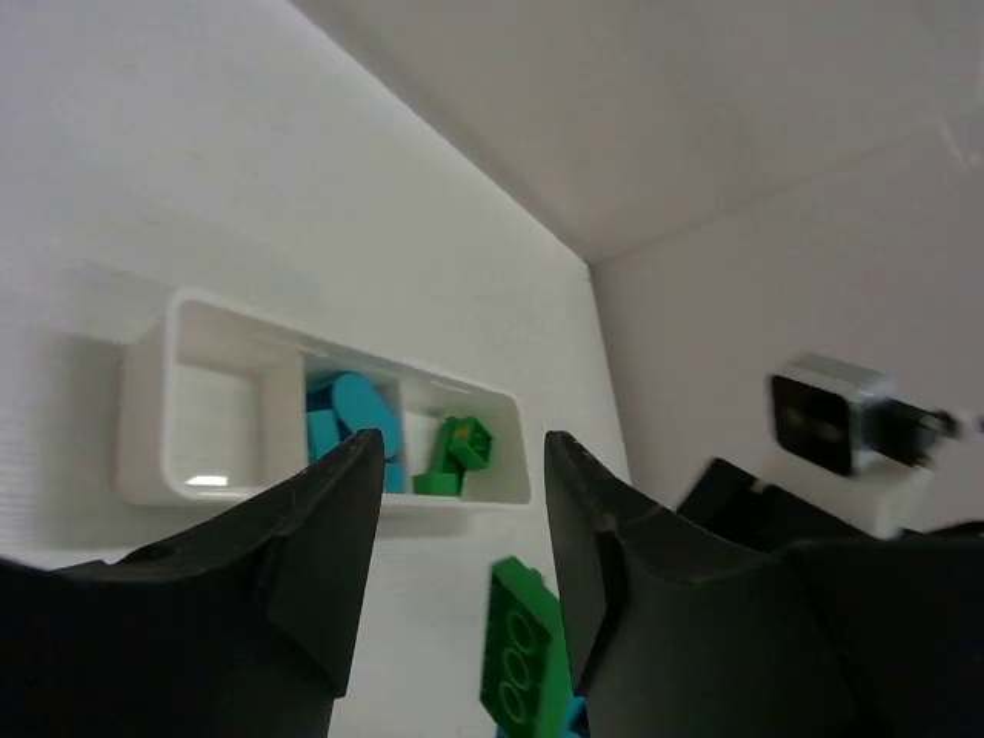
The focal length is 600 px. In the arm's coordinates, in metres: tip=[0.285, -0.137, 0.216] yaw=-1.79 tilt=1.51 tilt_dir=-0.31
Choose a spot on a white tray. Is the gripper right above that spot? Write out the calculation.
White tray: at (212, 431)
Going straight down, the gripper lands at: (73, 576)
Error right in the picture ≈ 0.040 m
Error up in the picture ≈ 0.087 m
Picture right, in the arm's axes = (cos(yaw), sin(yaw)) = (cos(-1.79), sin(-1.79)) = (-0.217, -0.976)
Picture up, in the arm's axes = (-sin(yaw), cos(yaw)) = (0.976, -0.217)
Move = error right · picture right + error up · picture up = 0.040 · (-0.217, -0.976) + 0.087 · (0.976, -0.217) = (0.076, -0.058) m
New position = tip + move = (0.285, -0.137) + (0.076, -0.058) = (0.361, -0.195) m
Length of the move = √(0.076² + (-0.058)²) = 0.096 m
Lined up (within 0.02 m)? 0.096 ≥ 0.02, so no
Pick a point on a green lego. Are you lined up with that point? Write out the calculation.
Green lego: at (469, 446)
Going straight down, the gripper lands at: (73, 576)
Error right in the picture ≈ 0.230 m
Error up in the picture ≈ 0.144 m
Picture right, in the arm's axes = (cos(yaw), sin(yaw)) = (cos(-1.79), sin(-1.79)) = (-0.217, -0.976)
Picture up, in the arm's axes = (-sin(yaw), cos(yaw)) = (0.976, -0.217)
Move = error right · picture right + error up · picture up = 0.230 · (-0.217, -0.976) + 0.144 · (0.976, -0.217) = (0.091, -0.256) m
New position = tip + move = (0.285, -0.137) + (0.091, -0.256) = (0.376, -0.393) m
Length of the move = √(0.091² + (-0.256)²) = 0.272 m
Lined up (within 0.02 m)? 0.272 ≥ 0.02, so no
